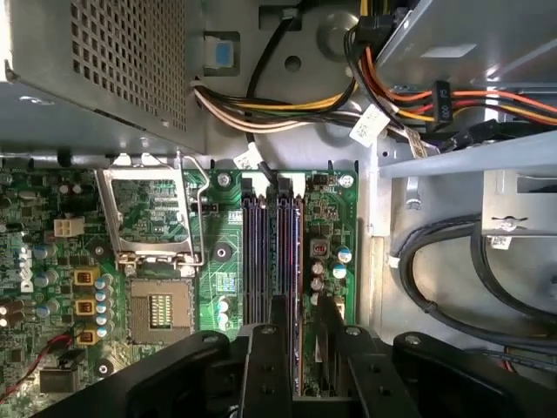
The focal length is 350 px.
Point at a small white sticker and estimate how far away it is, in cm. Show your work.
Position in the image: (370, 125)
Endpoints: (359, 142), (381, 110)
Span in the image = sqrt((381 - 359)^2 + (142 - 110)^2) = 39 px
Real span: about 1.9 cm
Distance from the camera = focal length * real span / span in the image = 350 * 1.9 / 39 = 17.1 cm
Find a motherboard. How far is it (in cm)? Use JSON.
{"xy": [196, 248], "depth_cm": 20.4}
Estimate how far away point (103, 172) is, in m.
0.18
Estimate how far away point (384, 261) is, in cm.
22.0
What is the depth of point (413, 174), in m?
0.15
